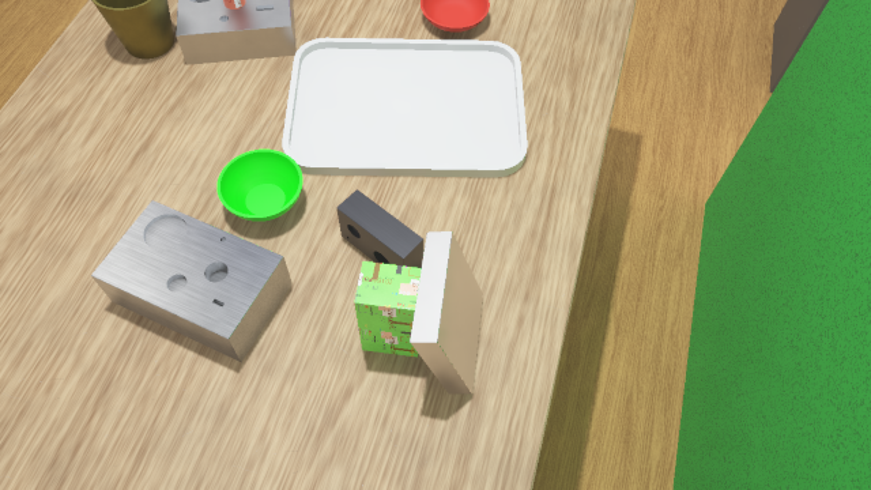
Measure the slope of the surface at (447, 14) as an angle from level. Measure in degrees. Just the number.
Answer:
0
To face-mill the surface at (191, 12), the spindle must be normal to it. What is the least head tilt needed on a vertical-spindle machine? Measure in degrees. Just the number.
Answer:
0
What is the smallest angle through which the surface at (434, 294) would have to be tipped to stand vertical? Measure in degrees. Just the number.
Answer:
72
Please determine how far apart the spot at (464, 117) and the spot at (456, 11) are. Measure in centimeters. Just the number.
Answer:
19.0
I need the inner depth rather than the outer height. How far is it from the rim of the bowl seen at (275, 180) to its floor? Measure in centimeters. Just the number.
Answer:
3.3
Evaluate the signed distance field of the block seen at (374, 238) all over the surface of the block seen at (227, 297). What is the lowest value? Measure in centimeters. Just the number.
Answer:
7.7
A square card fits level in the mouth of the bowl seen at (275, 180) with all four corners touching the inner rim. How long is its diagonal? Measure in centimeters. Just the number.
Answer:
8.6
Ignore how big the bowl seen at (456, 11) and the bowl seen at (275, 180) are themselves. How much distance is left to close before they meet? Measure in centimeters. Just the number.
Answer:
28.6
